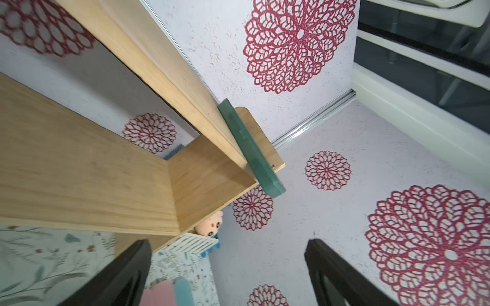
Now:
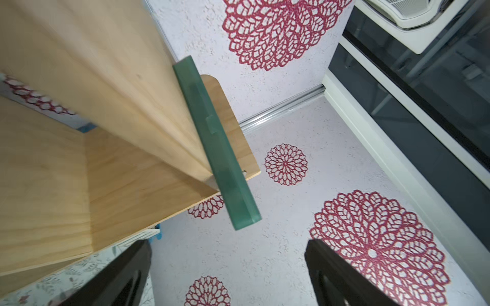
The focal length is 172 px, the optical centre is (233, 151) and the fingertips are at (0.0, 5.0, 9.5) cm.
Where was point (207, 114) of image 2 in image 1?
[239, 129]
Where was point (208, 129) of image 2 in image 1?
[241, 137]
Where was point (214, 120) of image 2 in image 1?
[244, 131]
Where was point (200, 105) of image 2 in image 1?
[235, 124]
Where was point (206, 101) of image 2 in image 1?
[239, 122]
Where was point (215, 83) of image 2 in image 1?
[245, 111]
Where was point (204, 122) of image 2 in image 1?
[238, 133]
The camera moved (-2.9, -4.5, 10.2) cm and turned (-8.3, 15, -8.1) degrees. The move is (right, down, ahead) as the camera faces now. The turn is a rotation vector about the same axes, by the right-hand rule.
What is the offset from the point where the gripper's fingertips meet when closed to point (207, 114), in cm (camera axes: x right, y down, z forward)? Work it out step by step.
Match in image 1: (239, 129)
Lens distortion: small
Corrected for the turn = (239, 129) rotated by (8.3, -15, 8.1) degrees = (198, 100)
Shift in y = 100 - 114 = -14 px
Pixels from centre = 100 - 151 = -51 px
Depth = (focal length × move down - pixels from centre × move ahead) / shift = (172 × (-4.5) - (-51) × 10.2) / (-14) = (-774 - (-520.2)) / (-14) = -253.8 / (-14) = 18.1 cm
Right of the camera ≈ -2.8 cm
Down from the camera ≈ -3.7 cm
From the fingertips = (right, down, depth) - fingertips = (-2.8, -3.7, 18.1) - (0.0, 5.0, 9.5) = (-2.8, -8.7, 8.6) cm
Between the fingers? no
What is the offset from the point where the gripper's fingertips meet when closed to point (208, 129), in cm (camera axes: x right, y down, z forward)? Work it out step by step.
Match in image 1: (241, 137)
Lens distortion: small
Corrected for the turn = (241, 137) rotated by (8.3, -15, 8.1) degrees = (199, 109)
Shift in y = 109 - 129 = -20 px
Pixels from centre = 109 - 151 = -42 px
Depth = (focal length × move down - pixels from centre × move ahead) / shift = (172 × (-4.5) - (-42) × 10.2) / (-20) = (-774 - (-428.4)) / (-20) = -345.6 / (-20) = 17.3 cm
Right of the camera = (x - centre x) × depth / focal length = (208 - 233) × 17.3 / 172 = -2.5 cm
Down from the camera = (y - centre y) × depth / focal length = (129 - 151) × 17.3 / 172 = -2.2 cm
From the fingertips = (right, down, depth) - fingertips = (-2.5, -2.2, 17.3) - (0.0, 5.0, 9.5) = (-2.5, -7.2, 7.8) cm
Between the fingers? no
